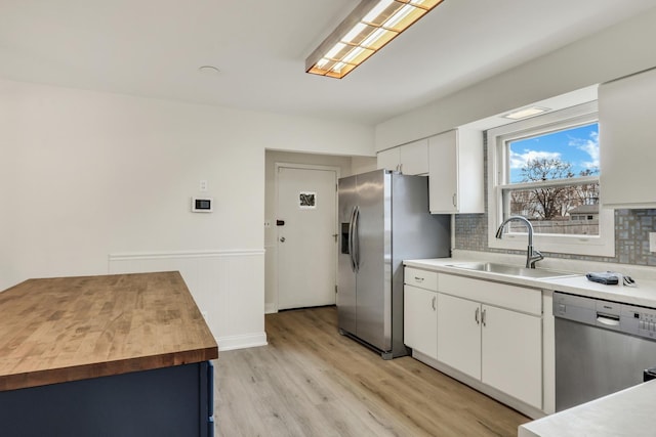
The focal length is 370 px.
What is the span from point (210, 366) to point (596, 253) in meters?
2.47

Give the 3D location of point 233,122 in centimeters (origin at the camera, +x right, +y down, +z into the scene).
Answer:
(-93, -95, 368)

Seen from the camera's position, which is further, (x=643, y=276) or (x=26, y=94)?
(x=26, y=94)

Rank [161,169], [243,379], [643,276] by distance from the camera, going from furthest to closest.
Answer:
1. [161,169]
2. [243,379]
3. [643,276]

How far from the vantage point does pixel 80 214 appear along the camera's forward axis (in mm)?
3119

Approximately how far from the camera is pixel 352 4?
1877 mm

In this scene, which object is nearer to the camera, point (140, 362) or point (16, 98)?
point (140, 362)

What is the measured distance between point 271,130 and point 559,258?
279 centimetres

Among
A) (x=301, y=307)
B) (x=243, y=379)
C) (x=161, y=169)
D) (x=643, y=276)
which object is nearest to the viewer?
(x=643, y=276)

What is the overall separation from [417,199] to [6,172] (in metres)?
3.39

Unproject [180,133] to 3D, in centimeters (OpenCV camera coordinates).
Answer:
(-137, -79, 347)

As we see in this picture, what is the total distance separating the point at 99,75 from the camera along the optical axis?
2.82 meters

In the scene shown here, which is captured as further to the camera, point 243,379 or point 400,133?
point 400,133

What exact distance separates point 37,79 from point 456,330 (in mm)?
3733

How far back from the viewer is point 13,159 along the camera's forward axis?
2932 millimetres

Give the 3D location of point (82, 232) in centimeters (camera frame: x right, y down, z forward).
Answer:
(-205, 12, 312)

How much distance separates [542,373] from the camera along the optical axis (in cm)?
215

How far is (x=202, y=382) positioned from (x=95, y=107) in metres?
2.97

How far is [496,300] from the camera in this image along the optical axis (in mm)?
2441

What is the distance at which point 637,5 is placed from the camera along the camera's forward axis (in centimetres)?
188

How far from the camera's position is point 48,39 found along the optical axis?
7.44 feet

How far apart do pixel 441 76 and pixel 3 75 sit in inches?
130

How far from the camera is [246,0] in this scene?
186 cm
